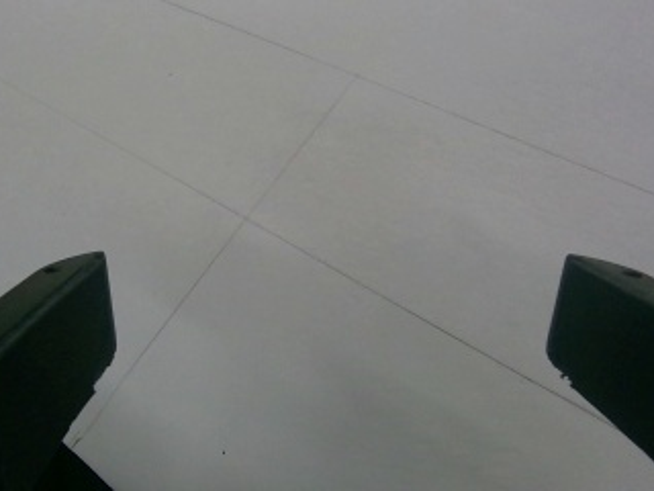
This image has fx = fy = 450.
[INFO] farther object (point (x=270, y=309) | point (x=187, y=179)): point (x=187, y=179)
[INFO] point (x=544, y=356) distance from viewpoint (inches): 6.4
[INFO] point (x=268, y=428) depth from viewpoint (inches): 6.1
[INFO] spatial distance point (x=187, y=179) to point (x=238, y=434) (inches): 4.4
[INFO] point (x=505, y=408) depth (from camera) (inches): 6.1
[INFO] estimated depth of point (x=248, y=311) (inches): 6.8
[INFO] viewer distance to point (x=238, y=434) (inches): 6.1
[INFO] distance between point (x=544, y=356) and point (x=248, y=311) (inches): 4.3
